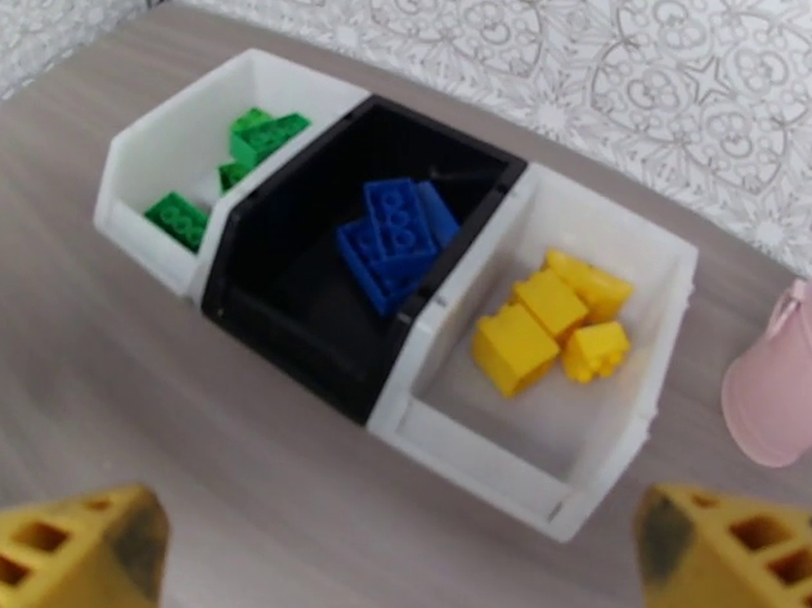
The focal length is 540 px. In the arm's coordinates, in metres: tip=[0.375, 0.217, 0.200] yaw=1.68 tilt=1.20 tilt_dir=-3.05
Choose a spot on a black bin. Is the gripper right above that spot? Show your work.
Black bin: pixel (285, 332)
Where the gripper would land: (393, 600)
Gap right in the image ≈ -0.061 m
Gap up in the image ≈ 0.133 m
Image right, in the arm's axes = (cos(yaw), sin(yaw)) = (cos(1.68), sin(1.68)) = (-0.109, 0.994)
Image up, in the arm's axes = (-sin(yaw), cos(yaw)) = (-0.994, -0.109)
Move = gap right × image right + gap up × image up = -0.061 × (-0.109, 0.994) + 0.133 × (-0.994, -0.109) = (-0.126, -0.075) m
New position = tip + move = (0.375, 0.217) + (-0.126, -0.075) = (0.249, 0.142) m
Distance to move = √((-0.126)² + (-0.075)²) = 0.147 m
Lined up (within 0.02 m)? 0.147 ≥ 0.02, so no
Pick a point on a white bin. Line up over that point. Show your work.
White bin: pixel (476, 454)
Where the gripper would land: (393, 600)
Gap right in the image ≈ 0.038 m
Gap up in the image ≈ 0.069 m
Image right, in the arm's axes = (cos(yaw), sin(yaw)) = (cos(1.68), sin(1.68)) = (-0.109, 0.994)
Image up, in the arm's axes = (-sin(yaw), cos(yaw)) = (-0.994, -0.109)
Move = gap right × image right + gap up × image up = 0.038 × (-0.109, 0.994) + 0.069 × (-0.994, -0.109) = (-0.073, 0.030) m
New position = tip + move = (0.375, 0.217) + (-0.073, 0.030) = (0.302, 0.247) m
Distance to move = √((-0.073)² + 0.030²) = 0.079 m
Already lined up (within 0.02 m)? 0.079 ≥ 0.02, so no
